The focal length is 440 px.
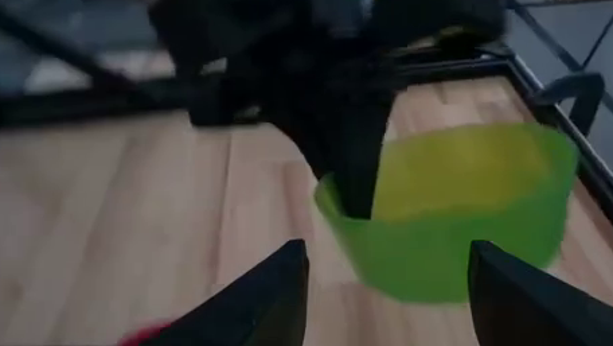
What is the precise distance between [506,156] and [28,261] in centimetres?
46.3

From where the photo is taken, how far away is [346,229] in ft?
0.680

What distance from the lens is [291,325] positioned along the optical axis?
0.089 metres

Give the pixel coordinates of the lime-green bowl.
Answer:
(464, 214)

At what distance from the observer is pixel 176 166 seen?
1.797 feet

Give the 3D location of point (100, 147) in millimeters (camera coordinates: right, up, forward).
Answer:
(-267, 33, 594)

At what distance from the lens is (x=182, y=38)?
207mm

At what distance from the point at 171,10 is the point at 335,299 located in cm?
27.4

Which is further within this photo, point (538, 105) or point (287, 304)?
point (538, 105)

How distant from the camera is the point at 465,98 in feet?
1.916

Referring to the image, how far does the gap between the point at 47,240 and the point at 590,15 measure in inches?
120.60

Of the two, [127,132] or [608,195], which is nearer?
[608,195]

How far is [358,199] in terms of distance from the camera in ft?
0.769

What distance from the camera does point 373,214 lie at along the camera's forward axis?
256 millimetres

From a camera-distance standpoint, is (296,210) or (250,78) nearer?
(250,78)

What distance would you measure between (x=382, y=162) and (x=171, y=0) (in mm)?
140

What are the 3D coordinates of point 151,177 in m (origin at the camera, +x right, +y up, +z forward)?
(-0.183, -0.005, 0.538)

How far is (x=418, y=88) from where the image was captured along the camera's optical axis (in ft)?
2.021
